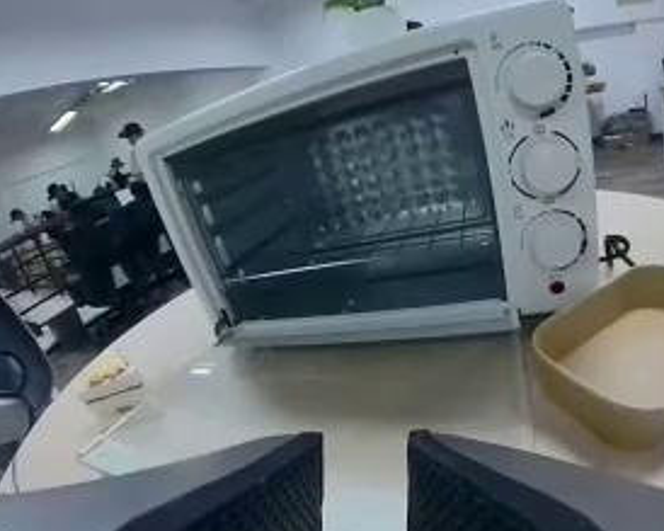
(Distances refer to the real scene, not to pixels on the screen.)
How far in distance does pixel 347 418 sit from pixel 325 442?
27mm

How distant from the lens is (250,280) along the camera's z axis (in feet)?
1.491

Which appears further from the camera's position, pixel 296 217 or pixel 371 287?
pixel 296 217

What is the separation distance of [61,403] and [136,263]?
2.285m

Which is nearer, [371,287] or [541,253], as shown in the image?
[541,253]

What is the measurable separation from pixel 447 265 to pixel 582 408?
212 millimetres

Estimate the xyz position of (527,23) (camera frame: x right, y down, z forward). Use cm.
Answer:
(12.9, -16.5, 19.9)

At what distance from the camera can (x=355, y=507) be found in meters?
0.209

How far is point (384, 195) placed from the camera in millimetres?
555

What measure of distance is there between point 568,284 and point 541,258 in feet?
0.123

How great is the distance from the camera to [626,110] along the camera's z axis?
3.226m

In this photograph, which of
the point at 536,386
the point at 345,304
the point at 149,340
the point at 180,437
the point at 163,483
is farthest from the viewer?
the point at 149,340

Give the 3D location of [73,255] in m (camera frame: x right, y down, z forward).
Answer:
(-1.628, -0.052, 2.099)

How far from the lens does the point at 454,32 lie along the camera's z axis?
221 mm

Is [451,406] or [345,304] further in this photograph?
[345,304]

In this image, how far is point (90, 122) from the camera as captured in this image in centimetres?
433.6

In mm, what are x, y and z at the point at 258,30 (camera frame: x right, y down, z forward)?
(-1101, -3293, 4622)

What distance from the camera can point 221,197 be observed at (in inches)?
17.42

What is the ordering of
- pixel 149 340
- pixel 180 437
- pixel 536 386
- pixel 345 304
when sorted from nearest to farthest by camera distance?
pixel 536 386, pixel 180 437, pixel 345 304, pixel 149 340

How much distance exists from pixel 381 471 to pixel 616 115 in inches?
189.90

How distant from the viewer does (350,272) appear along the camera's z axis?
43.5 cm

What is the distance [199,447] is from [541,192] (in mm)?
356

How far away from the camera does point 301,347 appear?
16.21 inches
